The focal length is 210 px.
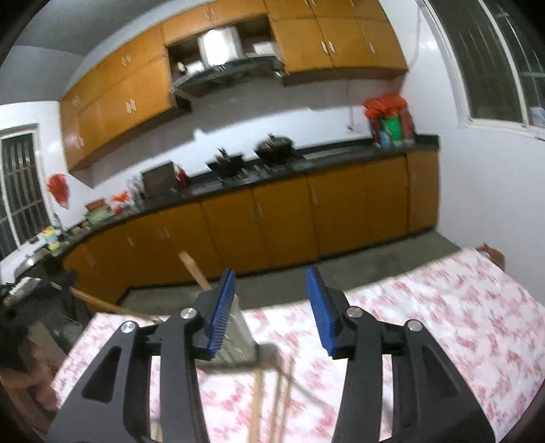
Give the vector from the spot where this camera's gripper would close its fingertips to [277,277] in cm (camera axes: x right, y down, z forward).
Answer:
(4.5, 39.6, 146.5)

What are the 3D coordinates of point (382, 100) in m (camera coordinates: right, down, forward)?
(1.025, -1.118, 1.488)

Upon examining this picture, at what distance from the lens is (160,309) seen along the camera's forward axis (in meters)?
1.445

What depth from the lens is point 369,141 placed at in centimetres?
175.4

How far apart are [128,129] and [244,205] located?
4.193ft

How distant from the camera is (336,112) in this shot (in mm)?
1692

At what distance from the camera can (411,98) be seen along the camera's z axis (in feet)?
4.375

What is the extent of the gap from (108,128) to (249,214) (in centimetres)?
159.5

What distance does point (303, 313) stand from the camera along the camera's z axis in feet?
1.350

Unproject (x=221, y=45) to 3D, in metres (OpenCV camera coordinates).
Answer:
(-0.403, -1.435, 1.212)

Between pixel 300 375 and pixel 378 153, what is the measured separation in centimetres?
145.2

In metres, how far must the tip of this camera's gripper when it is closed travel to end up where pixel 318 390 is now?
0.260

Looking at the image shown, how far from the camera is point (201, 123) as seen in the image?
1742 millimetres

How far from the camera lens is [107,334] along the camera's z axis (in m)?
0.401

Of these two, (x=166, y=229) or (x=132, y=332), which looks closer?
(x=132, y=332)

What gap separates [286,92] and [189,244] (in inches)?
61.45

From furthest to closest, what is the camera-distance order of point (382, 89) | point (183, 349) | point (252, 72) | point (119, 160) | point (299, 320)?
point (119, 160), point (382, 89), point (252, 72), point (299, 320), point (183, 349)

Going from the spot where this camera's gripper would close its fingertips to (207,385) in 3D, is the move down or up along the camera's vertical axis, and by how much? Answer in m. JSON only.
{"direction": "down", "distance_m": 0.253}

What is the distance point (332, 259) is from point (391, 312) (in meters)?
1.319

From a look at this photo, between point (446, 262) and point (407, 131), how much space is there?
5.272 ft

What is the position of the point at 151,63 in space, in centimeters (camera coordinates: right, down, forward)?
(-102.2, -135.3, 117.3)

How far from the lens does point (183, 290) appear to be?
5.499ft

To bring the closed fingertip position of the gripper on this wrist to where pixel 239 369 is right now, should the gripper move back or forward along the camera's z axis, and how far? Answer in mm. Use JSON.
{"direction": "forward", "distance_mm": 178}

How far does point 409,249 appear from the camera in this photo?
1419 millimetres

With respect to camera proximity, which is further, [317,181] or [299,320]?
[317,181]

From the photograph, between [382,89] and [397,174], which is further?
[382,89]

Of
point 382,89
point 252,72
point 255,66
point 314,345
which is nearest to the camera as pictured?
point 314,345
